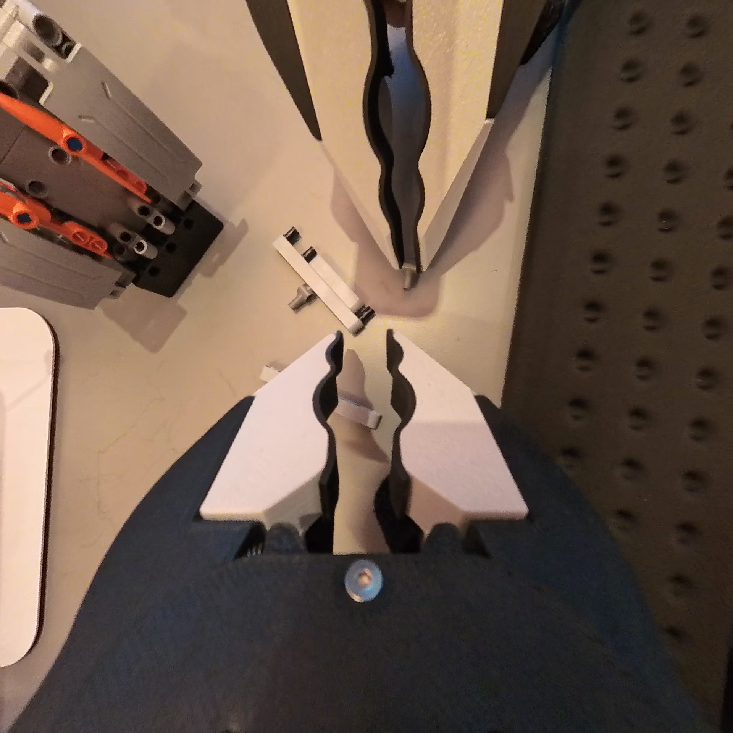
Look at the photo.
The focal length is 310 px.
**Question:** distance from camera to point column 89, row 264?
[a] 255 mm
[b] 472 mm
[c] 137 mm
**Answer:** [c] 137 mm

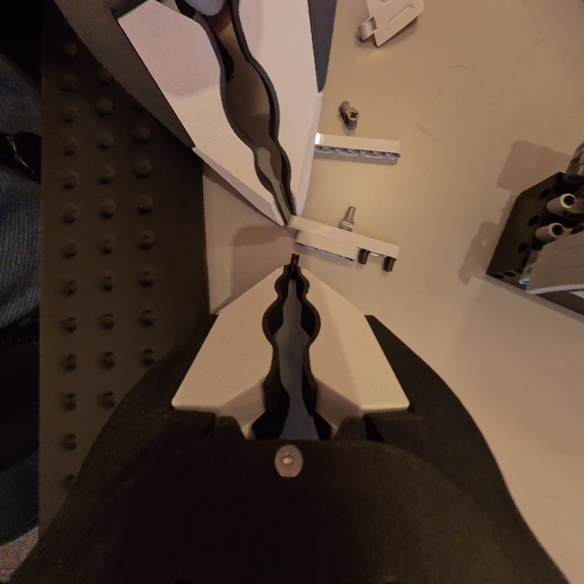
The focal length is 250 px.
**Question:** distance from camera to point column 243, row 462?
[a] 76 mm
[b] 49 mm
**Answer:** [b] 49 mm

